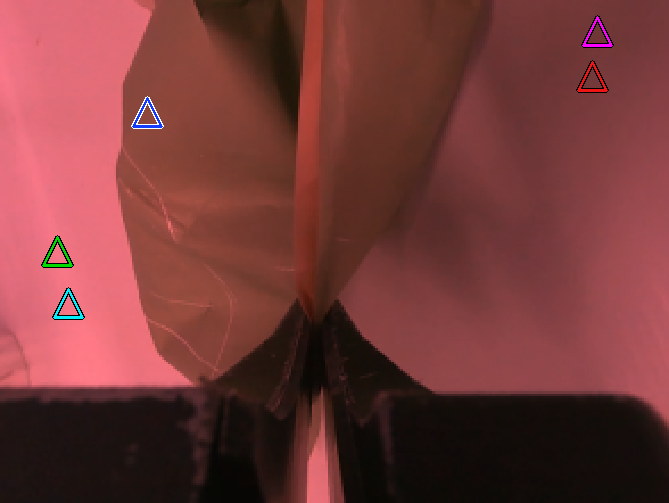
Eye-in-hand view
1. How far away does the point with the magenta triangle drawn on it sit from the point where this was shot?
10.9 cm
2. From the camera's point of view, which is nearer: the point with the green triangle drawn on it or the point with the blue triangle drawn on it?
The point with the blue triangle drawn on it
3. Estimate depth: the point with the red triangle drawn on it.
11.2 cm
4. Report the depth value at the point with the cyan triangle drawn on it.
40.0 cm
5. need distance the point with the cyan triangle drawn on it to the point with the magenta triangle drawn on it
42.0 cm
